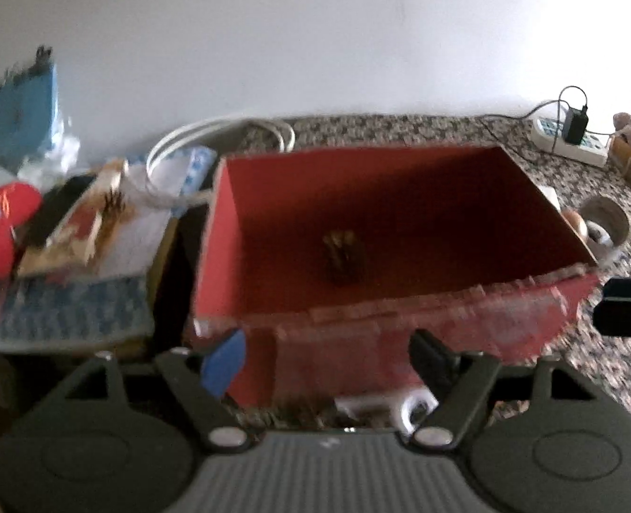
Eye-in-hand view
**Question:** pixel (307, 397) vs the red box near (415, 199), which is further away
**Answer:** The red box near (415, 199)

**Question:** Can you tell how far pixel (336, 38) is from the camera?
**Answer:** Around 52.6cm

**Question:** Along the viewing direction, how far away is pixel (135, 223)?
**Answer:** Around 45.5cm

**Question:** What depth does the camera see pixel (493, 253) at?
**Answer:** Around 35.5cm

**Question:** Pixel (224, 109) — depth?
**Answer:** Around 61.3cm

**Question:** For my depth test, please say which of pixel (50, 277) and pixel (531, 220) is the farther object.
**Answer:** Pixel (50, 277)

